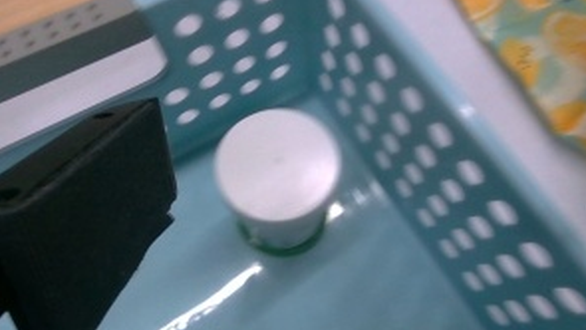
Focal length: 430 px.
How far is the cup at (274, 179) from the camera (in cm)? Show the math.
True size ≈ 4.0 cm
Endpoints: (215, 179), (338, 179)
Size in the image = 338 - 215 = 123 px
Depth = focal length * true size / size in the image = 430 * 4.0 / 123 = 14.0 cm
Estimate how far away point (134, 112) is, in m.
0.077
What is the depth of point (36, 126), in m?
0.200
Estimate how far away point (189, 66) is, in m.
0.162
